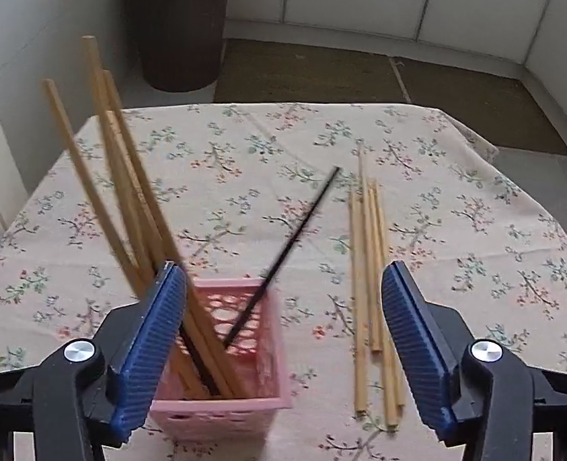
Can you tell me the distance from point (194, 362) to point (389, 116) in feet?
1.26

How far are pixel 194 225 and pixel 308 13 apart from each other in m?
0.91

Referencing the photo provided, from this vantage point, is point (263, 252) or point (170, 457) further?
point (263, 252)

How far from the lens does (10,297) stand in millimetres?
302

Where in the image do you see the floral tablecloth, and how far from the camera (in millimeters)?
(487, 239), 401 millimeters

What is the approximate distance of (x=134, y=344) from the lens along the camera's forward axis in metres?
0.09

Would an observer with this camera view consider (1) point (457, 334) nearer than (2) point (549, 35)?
Yes

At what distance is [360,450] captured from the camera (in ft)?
0.87

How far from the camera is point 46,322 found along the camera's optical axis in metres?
0.29

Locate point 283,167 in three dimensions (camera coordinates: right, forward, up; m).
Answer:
(0.000, 0.431, 0.065)

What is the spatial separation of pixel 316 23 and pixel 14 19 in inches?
33.28

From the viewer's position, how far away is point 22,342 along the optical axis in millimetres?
279

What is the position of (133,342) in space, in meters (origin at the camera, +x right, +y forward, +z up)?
(-0.033, 0.085, -0.025)

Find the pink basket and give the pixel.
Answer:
[249,375]

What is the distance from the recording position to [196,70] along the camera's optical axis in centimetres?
92.9

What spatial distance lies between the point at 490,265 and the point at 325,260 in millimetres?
169

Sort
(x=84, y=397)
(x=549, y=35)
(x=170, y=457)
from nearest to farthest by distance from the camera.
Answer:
1. (x=84, y=397)
2. (x=170, y=457)
3. (x=549, y=35)

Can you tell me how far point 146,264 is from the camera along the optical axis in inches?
7.71

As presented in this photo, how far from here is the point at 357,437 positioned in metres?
0.27
